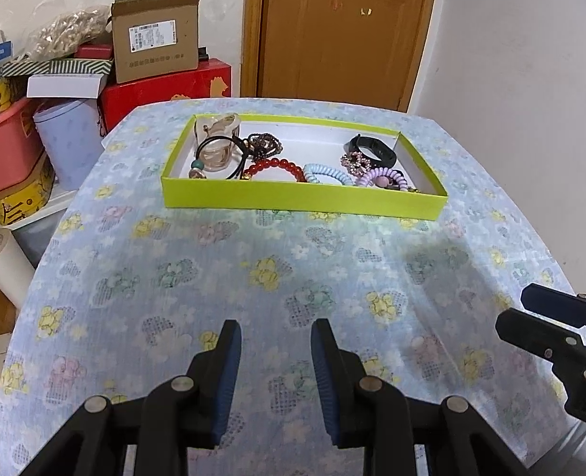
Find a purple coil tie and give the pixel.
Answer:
(381,171)

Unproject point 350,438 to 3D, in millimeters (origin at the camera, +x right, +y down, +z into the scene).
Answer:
(16, 52, 63)

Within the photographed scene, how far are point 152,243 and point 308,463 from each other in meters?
0.198

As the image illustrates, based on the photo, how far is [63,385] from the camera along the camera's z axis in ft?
0.415

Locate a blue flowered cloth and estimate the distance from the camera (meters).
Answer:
[278,277], 0.215 meters

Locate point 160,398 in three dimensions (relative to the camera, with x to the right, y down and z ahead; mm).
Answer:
(-35, 43, 65)

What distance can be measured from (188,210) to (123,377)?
0.518 feet

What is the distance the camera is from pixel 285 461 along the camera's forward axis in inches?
4.89

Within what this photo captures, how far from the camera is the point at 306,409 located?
0.485 feet

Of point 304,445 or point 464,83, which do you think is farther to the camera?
point 464,83

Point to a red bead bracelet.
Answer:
(273, 167)

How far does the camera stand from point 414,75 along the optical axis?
1.253 metres

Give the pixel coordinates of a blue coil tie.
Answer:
(326, 172)

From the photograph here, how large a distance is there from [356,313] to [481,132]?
1368mm

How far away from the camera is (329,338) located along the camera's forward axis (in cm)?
10.1

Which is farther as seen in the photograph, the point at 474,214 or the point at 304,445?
the point at 474,214

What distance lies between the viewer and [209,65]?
77.6cm

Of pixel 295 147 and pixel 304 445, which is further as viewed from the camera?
pixel 295 147

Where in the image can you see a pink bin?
(2, 148)

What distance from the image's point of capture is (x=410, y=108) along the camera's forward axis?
141.5 centimetres

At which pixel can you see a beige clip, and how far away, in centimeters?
(221, 125), 31.3 centimeters

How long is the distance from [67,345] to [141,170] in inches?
8.33

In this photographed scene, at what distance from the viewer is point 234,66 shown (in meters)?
0.917
